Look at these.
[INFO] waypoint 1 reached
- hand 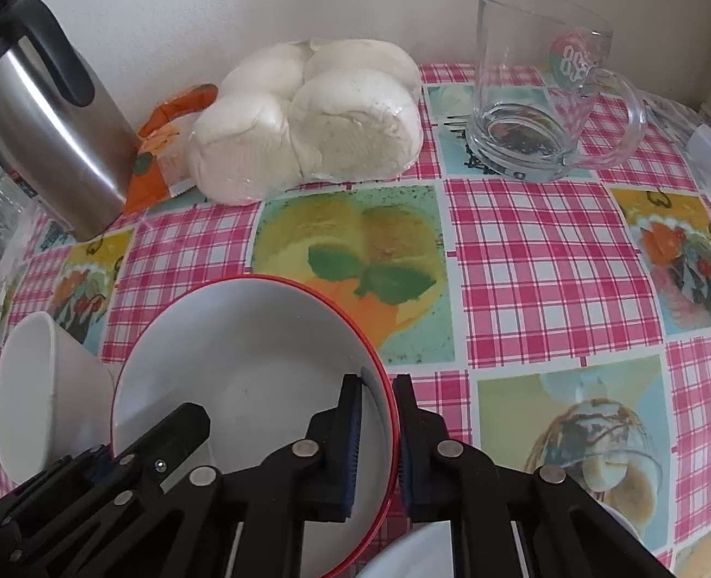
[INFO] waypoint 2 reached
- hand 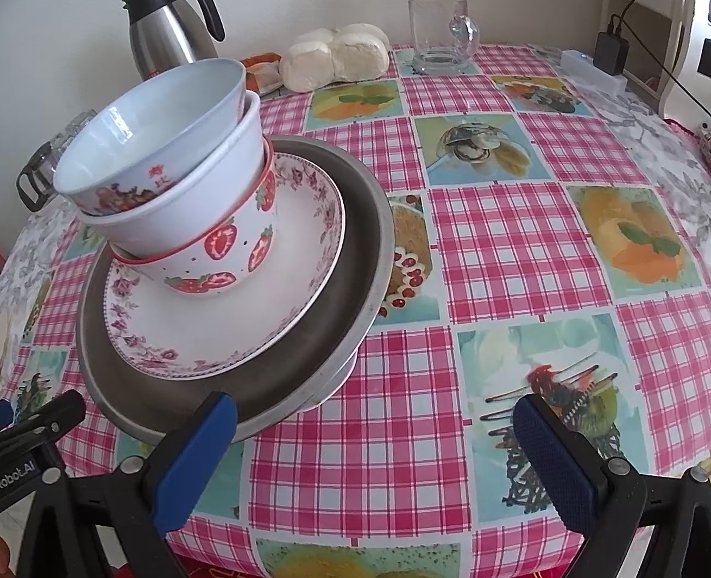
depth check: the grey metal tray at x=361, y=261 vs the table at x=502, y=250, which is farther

the table

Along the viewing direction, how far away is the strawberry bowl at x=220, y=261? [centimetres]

16.4cm

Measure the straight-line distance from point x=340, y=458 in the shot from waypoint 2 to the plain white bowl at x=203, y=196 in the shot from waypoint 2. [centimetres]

15.1cm

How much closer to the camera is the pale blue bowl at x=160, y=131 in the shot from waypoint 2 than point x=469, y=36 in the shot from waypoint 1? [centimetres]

11.5cm

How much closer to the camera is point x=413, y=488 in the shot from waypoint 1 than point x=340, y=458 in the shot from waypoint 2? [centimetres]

10.2cm

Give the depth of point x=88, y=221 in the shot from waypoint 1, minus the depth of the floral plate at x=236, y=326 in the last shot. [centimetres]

5.4cm

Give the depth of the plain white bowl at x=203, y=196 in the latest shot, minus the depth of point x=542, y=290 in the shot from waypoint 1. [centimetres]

-2.7cm

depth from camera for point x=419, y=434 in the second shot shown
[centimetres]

16.9cm

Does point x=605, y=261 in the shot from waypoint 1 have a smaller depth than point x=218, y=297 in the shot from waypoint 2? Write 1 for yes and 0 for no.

1

